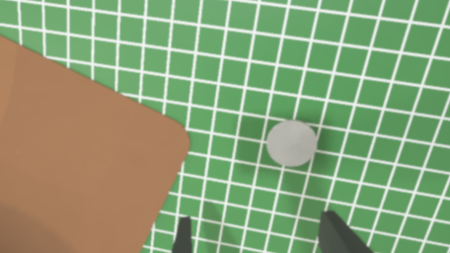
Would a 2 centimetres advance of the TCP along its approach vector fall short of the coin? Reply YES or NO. YES
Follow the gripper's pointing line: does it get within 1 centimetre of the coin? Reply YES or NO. NO
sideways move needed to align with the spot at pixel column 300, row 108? right: 2.2 centimetres
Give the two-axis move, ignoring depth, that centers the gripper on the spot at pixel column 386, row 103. right: 5.2 centimetres / up: 3.4 centimetres
